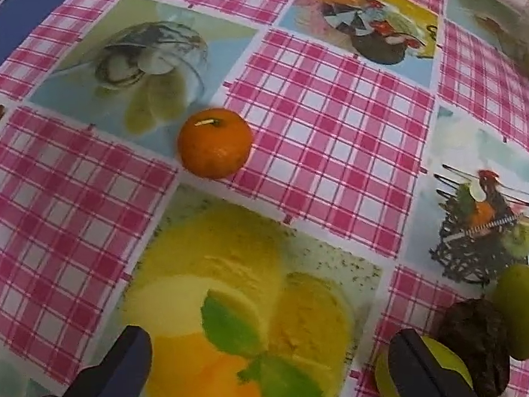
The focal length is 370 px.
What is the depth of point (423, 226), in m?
0.194
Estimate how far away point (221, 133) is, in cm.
16.5
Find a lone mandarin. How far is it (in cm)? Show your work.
Location: (213, 142)
Edge pixels: (179, 130), (249, 156)
Apparent size = √((249 − 179)² + (156 − 130)²) = 75 px
Actual size ≈ 3.6 cm
Depth = focal length × actual size ÷ apparent size = 370 × 3.6 ÷ 75 = 17.8 cm
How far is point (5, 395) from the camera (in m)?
0.135
